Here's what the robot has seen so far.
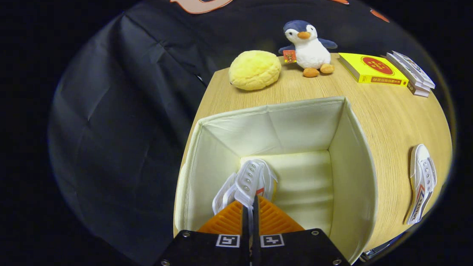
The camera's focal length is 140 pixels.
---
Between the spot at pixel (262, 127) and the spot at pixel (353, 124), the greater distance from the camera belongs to the spot at pixel (262, 127).
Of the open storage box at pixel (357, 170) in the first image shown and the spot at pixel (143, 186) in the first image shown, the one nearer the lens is the open storage box at pixel (357, 170) in the first image shown.
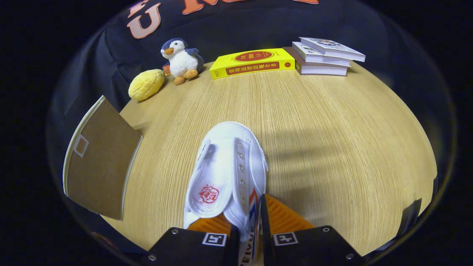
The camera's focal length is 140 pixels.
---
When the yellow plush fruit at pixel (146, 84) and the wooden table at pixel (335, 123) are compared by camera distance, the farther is the yellow plush fruit.
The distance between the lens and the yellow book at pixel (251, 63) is 352 mm.
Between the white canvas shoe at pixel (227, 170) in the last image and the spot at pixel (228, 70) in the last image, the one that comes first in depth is the white canvas shoe at pixel (227, 170) in the last image.
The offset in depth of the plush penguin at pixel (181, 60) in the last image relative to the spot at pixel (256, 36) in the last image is -68 mm.
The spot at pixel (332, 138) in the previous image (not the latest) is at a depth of 186 mm.
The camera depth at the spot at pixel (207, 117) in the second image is 284 mm.
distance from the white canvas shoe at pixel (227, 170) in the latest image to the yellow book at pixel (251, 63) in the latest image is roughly 353 mm
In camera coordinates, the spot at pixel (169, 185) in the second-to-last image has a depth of 655 mm.
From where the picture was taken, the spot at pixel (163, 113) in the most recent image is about 353 mm away.
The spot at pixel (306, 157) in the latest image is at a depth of 174 mm.
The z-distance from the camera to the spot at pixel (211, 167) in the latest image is 133 mm.
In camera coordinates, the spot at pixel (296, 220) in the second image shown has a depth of 80 mm.
